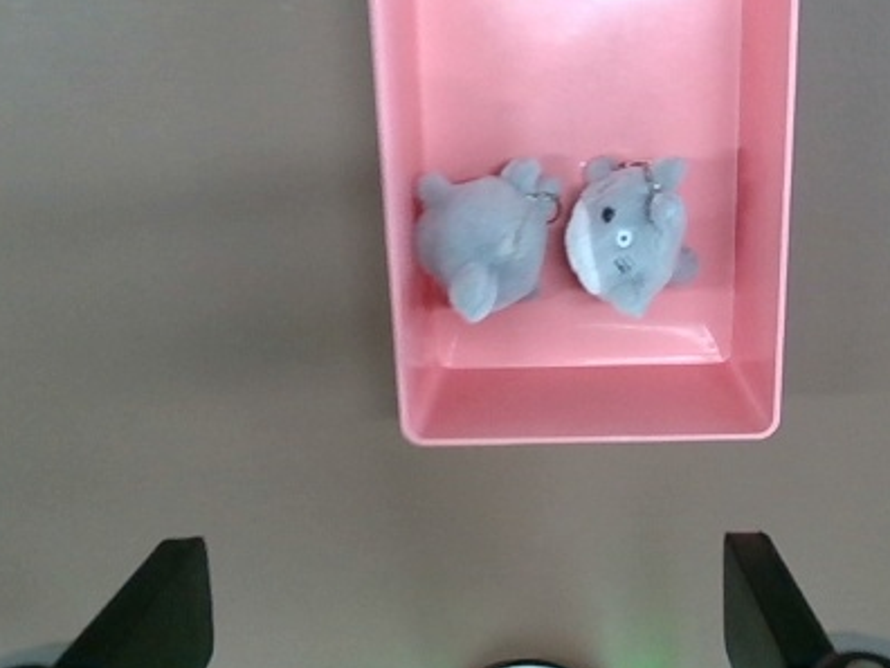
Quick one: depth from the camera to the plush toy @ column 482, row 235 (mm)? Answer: 553 millimeters
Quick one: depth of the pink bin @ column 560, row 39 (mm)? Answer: 588 millimeters
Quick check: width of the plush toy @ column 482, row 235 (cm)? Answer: 8.5 centimeters
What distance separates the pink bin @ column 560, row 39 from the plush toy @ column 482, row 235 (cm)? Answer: 14.6 centimeters
